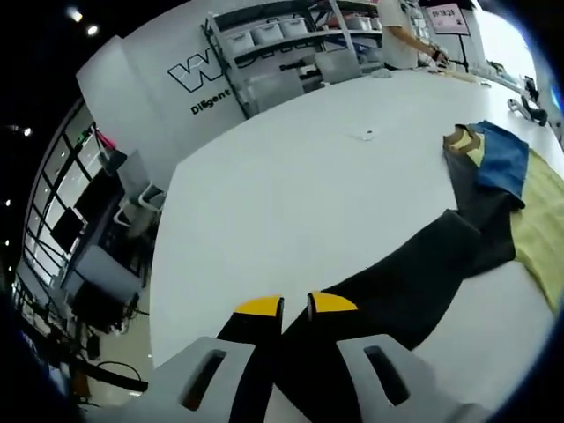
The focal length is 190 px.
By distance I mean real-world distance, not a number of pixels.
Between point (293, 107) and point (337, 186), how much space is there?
0.531 m

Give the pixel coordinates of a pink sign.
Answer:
(448, 16)

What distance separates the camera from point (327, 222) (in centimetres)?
20.4

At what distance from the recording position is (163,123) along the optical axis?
171.0 centimetres

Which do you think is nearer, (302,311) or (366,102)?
(302,311)

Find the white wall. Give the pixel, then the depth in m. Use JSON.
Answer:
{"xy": [150, 88], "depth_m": 1.398}

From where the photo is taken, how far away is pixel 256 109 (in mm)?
1635

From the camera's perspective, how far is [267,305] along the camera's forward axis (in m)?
0.091

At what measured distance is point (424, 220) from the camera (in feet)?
0.511

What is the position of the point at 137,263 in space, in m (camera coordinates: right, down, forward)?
(-1.522, 0.531, 1.410)

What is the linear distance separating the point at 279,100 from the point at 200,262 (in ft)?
5.721

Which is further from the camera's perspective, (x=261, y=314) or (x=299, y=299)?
(x=299, y=299)

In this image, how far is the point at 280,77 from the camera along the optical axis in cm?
145.1

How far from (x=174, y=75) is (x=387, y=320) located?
260.9 centimetres

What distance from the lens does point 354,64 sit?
1.681 metres

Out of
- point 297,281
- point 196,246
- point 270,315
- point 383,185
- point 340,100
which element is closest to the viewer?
point 270,315

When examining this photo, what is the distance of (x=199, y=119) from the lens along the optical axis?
1937 mm

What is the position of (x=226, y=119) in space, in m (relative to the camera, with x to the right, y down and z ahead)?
(-0.761, -1.166, 2.094)

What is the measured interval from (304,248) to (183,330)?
0.173 metres
